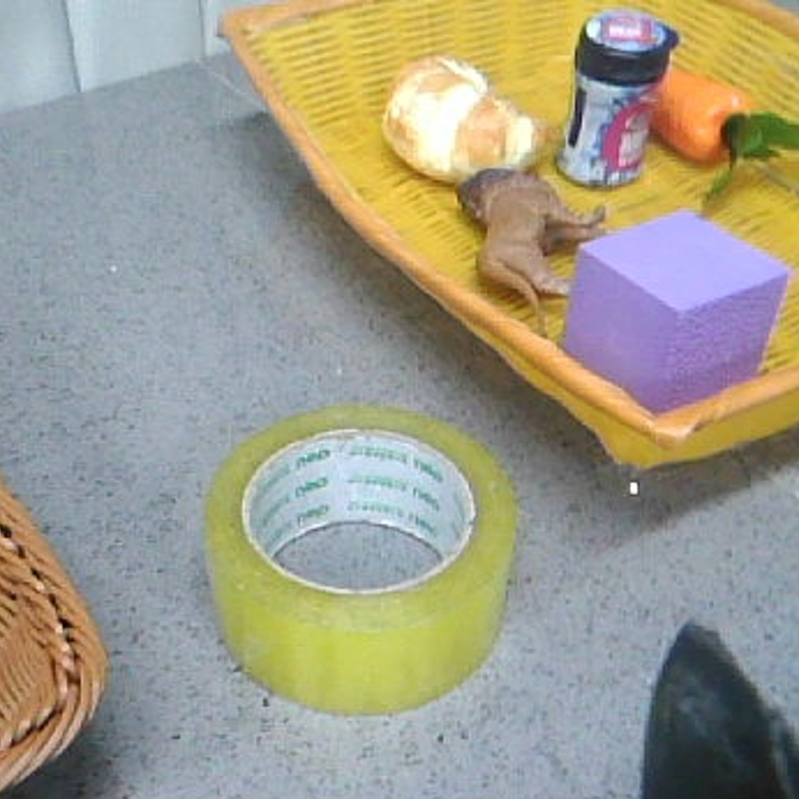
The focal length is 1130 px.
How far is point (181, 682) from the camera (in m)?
0.403
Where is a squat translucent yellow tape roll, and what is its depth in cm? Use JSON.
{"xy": [333, 647], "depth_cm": 36.6}
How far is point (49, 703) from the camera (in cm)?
31.6
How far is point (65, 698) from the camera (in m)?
0.319
